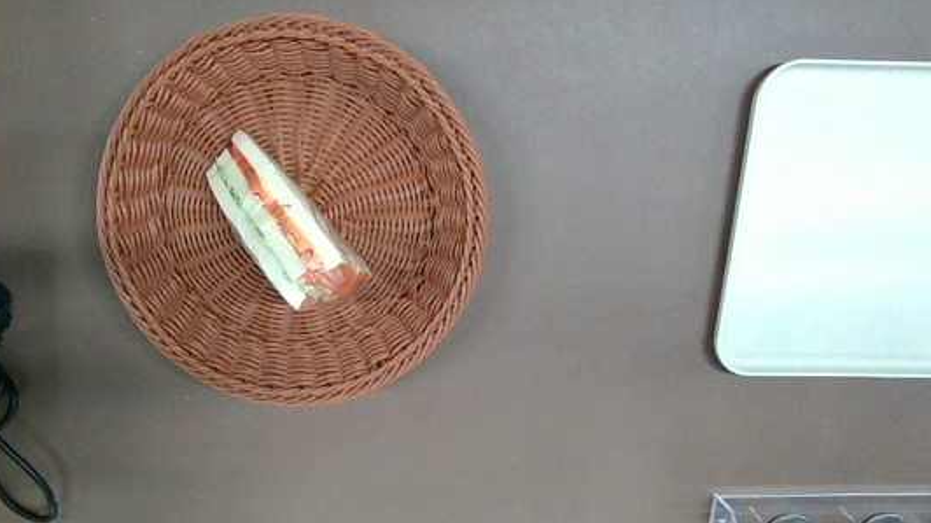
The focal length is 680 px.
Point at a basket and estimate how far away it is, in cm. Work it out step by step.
Pixel: (161, 181)
Opposite edges: (250, 20), (332, 401)
Span in pixels = √((332 - 250)² + (401 - 20)²) = 390 px
Actual span ≈ 29.1 cm
Depth = focal length · actual span / span in pixels = 680 · 29.1 / 390 = 50.7 cm
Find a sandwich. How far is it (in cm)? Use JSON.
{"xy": [284, 223], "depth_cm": 46.3}
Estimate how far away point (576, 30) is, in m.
0.528
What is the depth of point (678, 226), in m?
0.571
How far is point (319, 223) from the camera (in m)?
0.472
